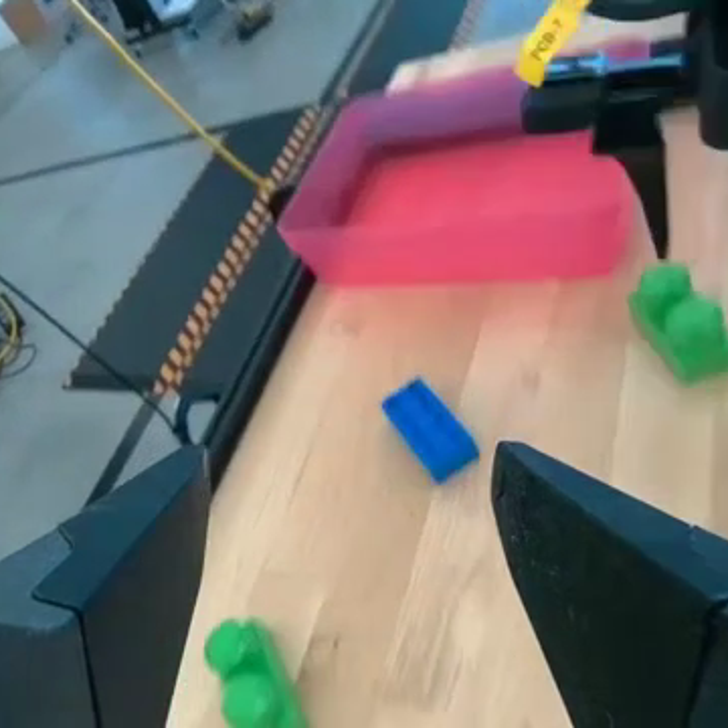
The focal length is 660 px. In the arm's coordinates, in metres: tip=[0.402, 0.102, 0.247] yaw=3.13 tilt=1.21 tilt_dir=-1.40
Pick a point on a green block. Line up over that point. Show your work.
Green block: pixel (678, 316)
Going straight down, the gripper lands: below the image
Gap right in the image ≈ 0.122 m
Gap up in the image ≈ 0.207 m
Image right, in the arm's axes = (cos(yaw), sin(yaw)) = (cos(3.13), sin(3.13)) = (-1.000, 0.012)
Image up, in the arm's axes = (-sin(yaw), cos(yaw)) = (-0.012, -1.000)
Move = gap right × image right + gap up × image up = 0.122 × (-1.000, 0.012) + 0.207 × (-0.012, -1.000) = (-0.124, -0.206) m
New position = tip + move = (0.402, 0.102) + (-0.124, -0.206) = (0.278, -0.104) m
Distance to move = √((-0.124)² + (-0.206)²) = 0.240 m
Already lined up (within 0.02 m)? 0.240 ≥ 0.02, so no
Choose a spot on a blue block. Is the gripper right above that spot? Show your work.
Blue block: pixel (435, 435)
Going straight down, the gripper lands: below the image
Gap right in the image ≈ -0.021 m
Gap up in the image ≈ 0.194 m
Image right, in the arm's axes = (cos(yaw), sin(yaw)) = (cos(3.13), sin(3.13)) = (-1.000, 0.012)
Image up, in the arm's axes = (-sin(yaw), cos(yaw)) = (-0.012, -1.000)
Move = gap right × image right + gap up × image up = -0.021 × (-1.000, 0.012) + 0.194 × (-0.012, -1.000) = (0.019, -0.194) m
New position = tip + move = (0.402, 0.102) + (0.019, -0.194) = (0.421, -0.092) m
Distance to move = √(0.019² + (-0.194)²) = 0.195 m
Lined up (within 0.02 m)? 0.195 ≥ 0.02, so no
